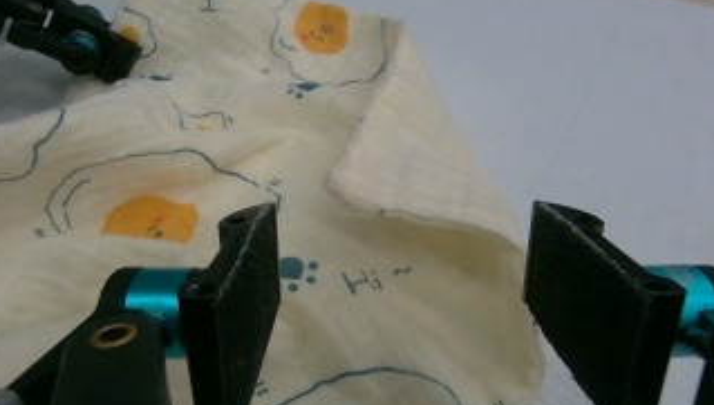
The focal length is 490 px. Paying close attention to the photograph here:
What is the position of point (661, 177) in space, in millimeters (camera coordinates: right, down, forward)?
(132, -11, 211)

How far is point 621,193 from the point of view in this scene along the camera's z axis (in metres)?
0.20

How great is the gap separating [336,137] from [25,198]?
125mm

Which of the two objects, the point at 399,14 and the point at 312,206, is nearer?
the point at 312,206

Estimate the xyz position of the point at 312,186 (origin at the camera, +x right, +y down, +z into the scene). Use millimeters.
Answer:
(-18, -6, 201)

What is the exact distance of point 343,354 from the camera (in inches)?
6.06

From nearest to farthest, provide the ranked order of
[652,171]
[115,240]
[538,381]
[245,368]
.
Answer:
[245,368] < [538,381] < [115,240] < [652,171]

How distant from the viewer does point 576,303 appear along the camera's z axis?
8.4 cm

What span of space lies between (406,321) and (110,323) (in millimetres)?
112

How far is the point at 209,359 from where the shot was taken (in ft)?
0.22

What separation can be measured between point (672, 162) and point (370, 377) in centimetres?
16.9

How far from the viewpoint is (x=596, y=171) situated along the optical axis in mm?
214

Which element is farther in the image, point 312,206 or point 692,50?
point 692,50

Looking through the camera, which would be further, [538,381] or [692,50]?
[692,50]

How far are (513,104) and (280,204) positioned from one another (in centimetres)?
13.0

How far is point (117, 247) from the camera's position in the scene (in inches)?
7.04

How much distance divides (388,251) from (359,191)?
0.081ft

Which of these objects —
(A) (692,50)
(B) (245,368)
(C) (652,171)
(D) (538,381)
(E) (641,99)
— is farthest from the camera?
(A) (692,50)

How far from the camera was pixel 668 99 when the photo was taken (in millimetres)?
248

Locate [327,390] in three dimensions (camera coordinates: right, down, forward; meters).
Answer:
(-0.009, 0.058, 0.148)

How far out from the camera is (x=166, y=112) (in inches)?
8.57

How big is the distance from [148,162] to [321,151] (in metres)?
0.07

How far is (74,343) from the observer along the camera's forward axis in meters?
0.06
